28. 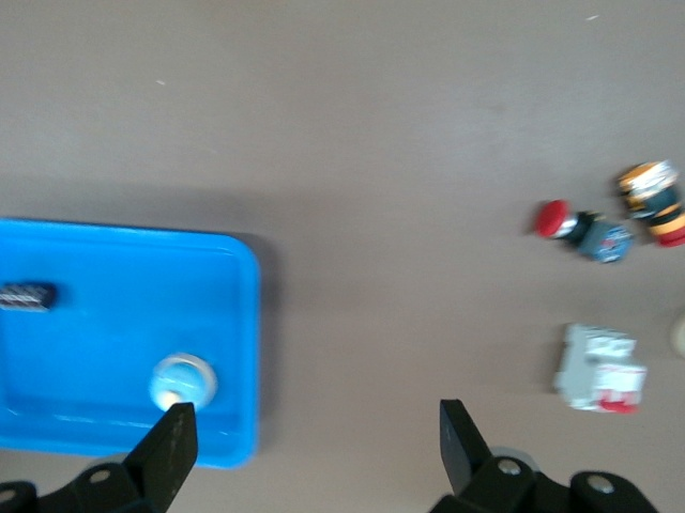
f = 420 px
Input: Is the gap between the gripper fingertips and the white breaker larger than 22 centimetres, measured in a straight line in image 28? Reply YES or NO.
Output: YES
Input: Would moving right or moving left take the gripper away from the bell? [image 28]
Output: right
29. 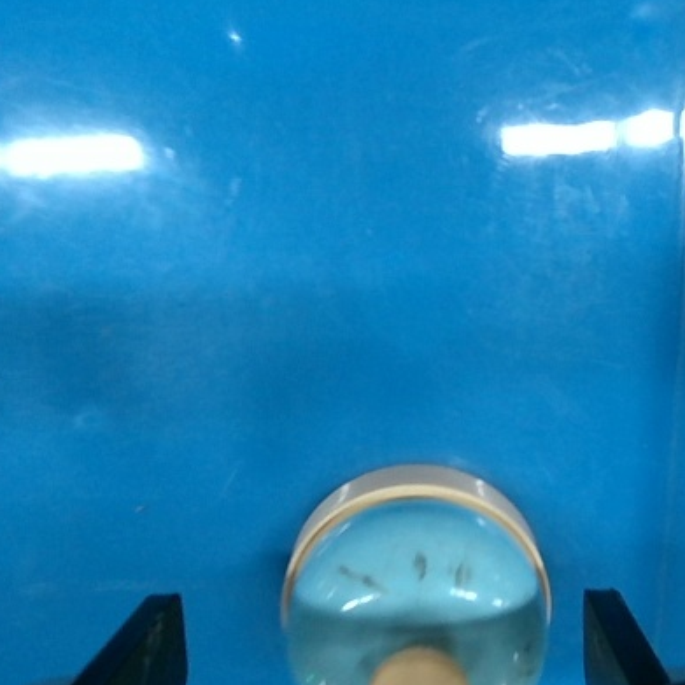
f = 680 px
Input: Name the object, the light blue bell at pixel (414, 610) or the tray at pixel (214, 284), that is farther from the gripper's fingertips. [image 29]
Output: the tray
